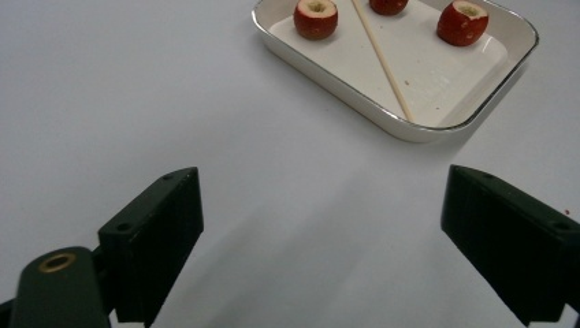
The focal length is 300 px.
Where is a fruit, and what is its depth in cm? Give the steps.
Pixel: (315, 17)
Edges: (294, 20), (337, 20)
Size in the image = 337 - 294 = 43 px
Real size: about 2.7 cm
Depth = focal length * real size / size in the image = 300 * 2.7 / 43 = 18.8 cm
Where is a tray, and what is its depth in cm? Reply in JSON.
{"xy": [411, 129], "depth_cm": 14.3}
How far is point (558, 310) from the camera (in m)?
0.062
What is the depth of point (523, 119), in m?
0.173
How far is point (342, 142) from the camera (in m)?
0.156
